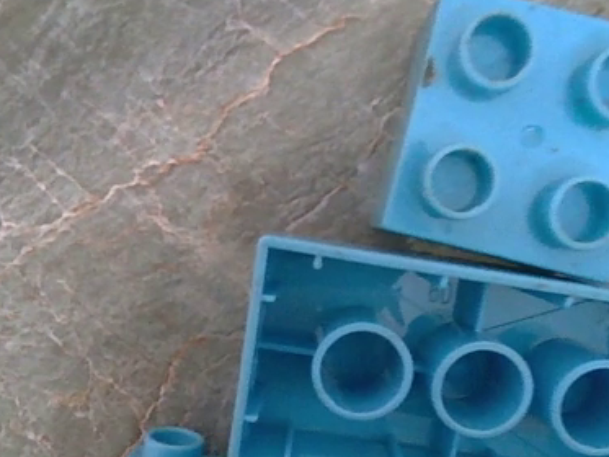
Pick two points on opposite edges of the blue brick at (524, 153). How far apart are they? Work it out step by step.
True size ≈ 3.1 cm
Opposite edges: (499, 256), (561, 9)
Size in pixels = √((561 − 499)² + (256 − 9)²) = 255 px
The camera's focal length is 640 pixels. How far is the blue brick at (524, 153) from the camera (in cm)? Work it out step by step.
Depth = focal length × true size ÷ size in pixels = 640 × 3.1 ÷ 255 = 7.8 cm
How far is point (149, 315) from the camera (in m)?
0.11
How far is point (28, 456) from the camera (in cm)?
11.0
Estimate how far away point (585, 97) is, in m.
0.08
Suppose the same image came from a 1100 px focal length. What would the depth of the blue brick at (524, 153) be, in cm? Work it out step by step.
Depth = focal length × true size ÷ size in pixels = 1100 × 3.1 ÷ 255 = 13.4 cm
